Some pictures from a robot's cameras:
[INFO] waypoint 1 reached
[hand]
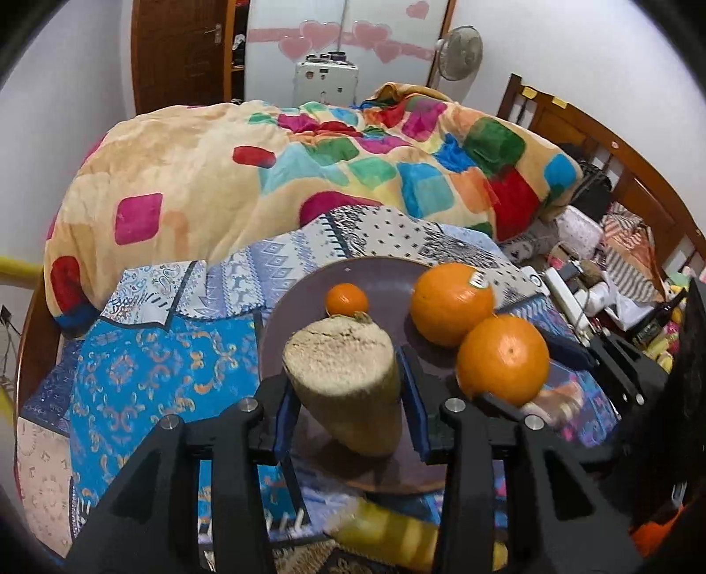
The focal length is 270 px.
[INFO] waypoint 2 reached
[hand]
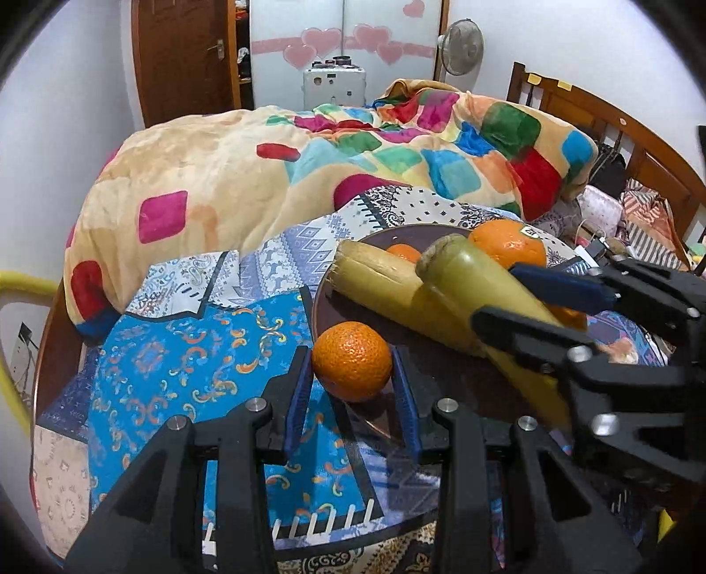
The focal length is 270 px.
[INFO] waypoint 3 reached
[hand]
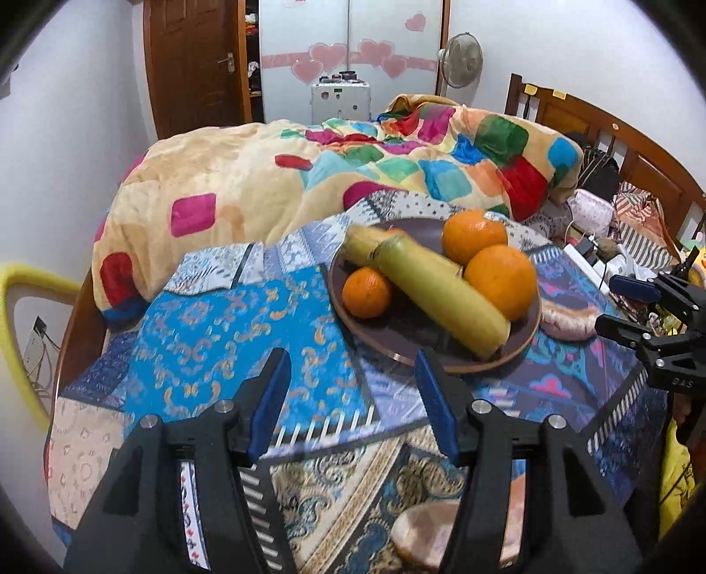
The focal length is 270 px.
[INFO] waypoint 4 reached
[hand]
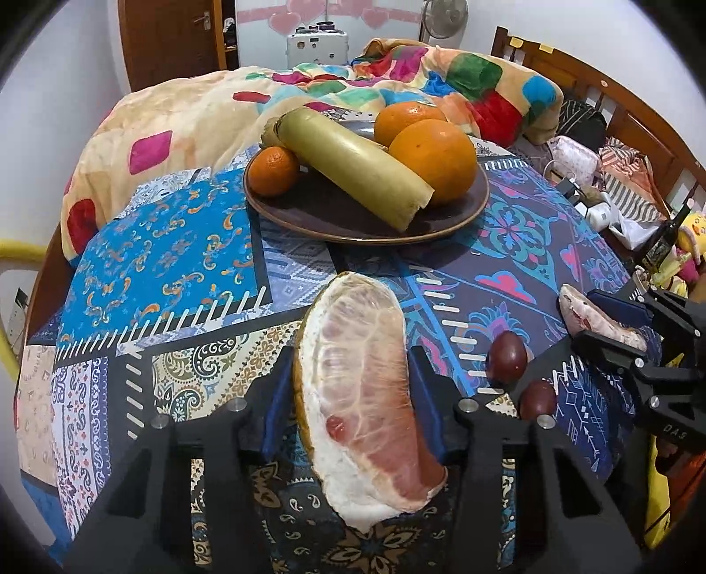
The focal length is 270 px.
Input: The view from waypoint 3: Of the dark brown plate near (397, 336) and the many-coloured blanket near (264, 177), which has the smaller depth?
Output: the dark brown plate
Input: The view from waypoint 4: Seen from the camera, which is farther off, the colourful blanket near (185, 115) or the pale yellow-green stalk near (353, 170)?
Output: the colourful blanket
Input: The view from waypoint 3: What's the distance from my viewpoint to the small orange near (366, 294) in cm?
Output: 18.9 cm
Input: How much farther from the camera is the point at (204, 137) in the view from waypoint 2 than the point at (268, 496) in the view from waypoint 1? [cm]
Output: 35.6 cm
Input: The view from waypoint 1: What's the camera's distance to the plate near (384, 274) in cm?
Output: 24.1 cm
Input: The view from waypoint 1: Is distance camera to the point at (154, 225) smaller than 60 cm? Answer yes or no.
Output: yes
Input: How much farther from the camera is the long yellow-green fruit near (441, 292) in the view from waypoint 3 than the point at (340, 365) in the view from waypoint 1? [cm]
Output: 8.7 cm
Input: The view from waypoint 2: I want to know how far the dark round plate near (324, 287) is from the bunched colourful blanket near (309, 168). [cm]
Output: 24.1 cm
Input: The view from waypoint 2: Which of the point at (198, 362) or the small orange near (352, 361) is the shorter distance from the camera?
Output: the small orange near (352, 361)
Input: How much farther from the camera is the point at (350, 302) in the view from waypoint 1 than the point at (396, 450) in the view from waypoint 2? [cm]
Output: 7.2 cm
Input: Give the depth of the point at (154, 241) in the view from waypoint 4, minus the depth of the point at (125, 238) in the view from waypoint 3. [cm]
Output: -21.6 cm
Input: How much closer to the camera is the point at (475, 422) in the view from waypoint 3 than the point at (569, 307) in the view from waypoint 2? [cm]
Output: 3.3 cm
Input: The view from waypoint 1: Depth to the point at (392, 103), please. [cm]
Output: 83.3 cm
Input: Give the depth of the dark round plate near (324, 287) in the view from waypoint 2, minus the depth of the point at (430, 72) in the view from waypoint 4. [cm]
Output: -38.2 cm
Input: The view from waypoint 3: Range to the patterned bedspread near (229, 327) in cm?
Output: 20.8 cm
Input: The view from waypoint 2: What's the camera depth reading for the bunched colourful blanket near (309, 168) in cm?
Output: 35.1 cm
